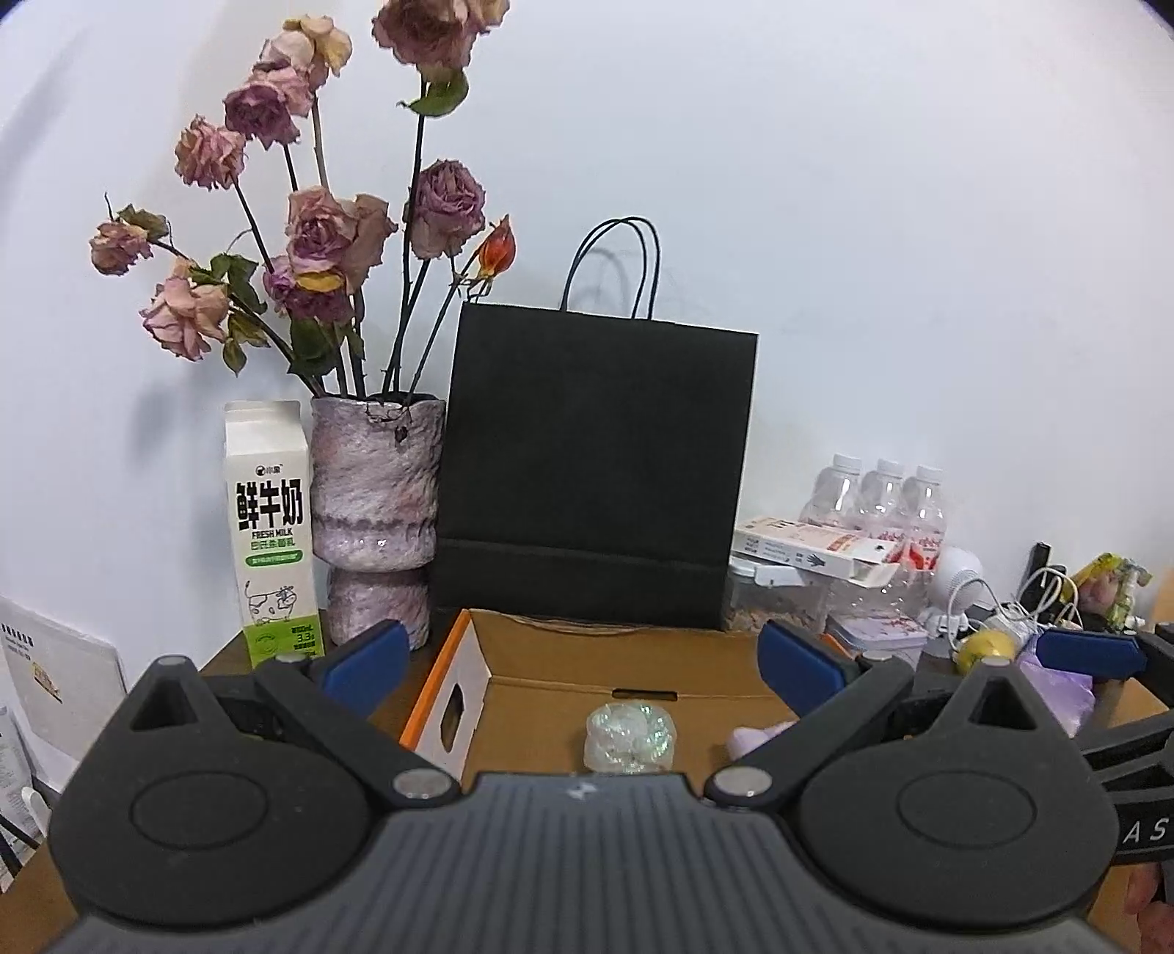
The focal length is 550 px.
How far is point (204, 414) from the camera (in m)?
0.529
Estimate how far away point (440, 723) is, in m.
0.321
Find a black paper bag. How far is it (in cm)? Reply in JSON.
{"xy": [595, 470], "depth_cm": 45.2}
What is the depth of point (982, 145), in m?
0.493
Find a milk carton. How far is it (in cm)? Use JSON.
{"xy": [270, 529], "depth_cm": 39.8}
